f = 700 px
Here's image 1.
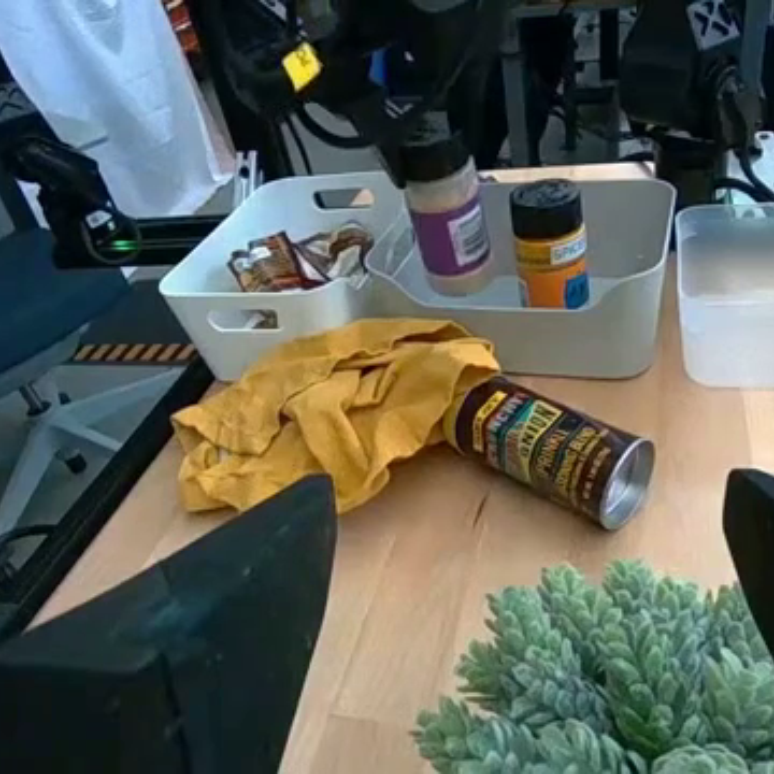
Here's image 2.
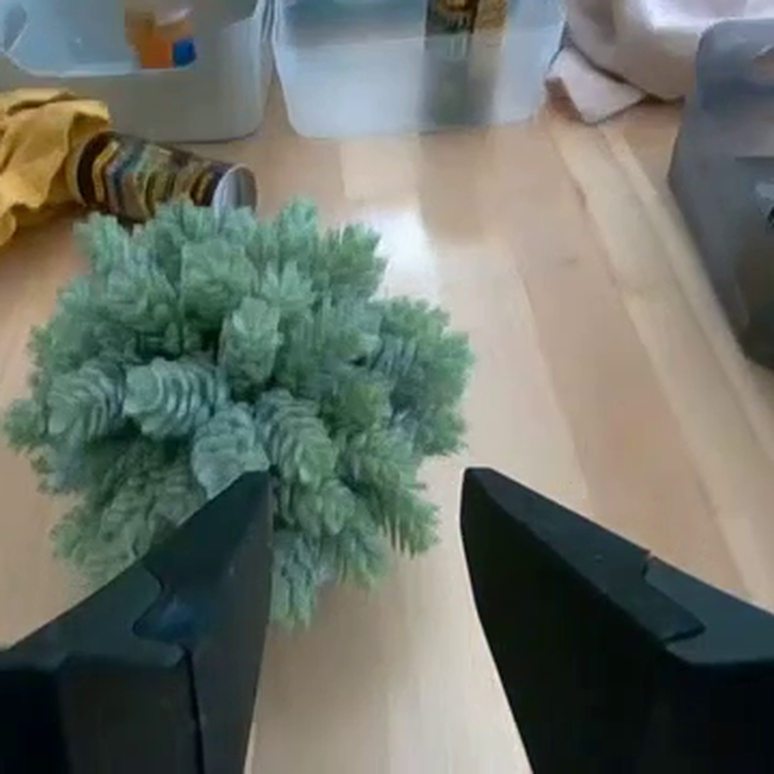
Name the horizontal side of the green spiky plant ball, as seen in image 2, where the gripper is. right
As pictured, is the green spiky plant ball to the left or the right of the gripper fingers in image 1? right
